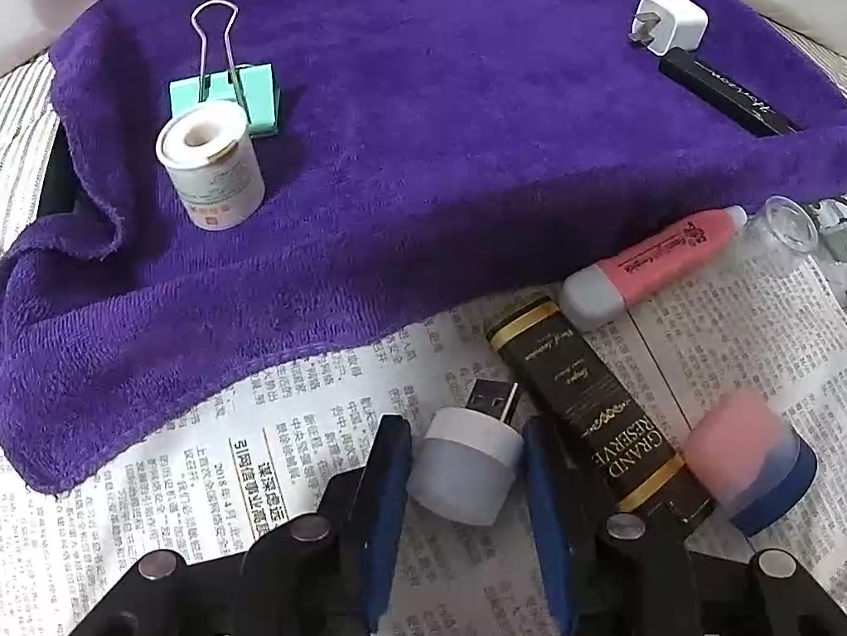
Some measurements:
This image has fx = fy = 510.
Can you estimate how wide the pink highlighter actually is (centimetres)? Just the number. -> 1.6
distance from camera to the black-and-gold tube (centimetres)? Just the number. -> 12.7
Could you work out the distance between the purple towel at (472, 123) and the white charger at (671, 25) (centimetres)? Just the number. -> 12.4
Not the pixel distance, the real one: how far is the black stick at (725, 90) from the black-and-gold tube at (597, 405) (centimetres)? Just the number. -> 17.0
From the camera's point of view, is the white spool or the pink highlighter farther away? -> pink highlighter
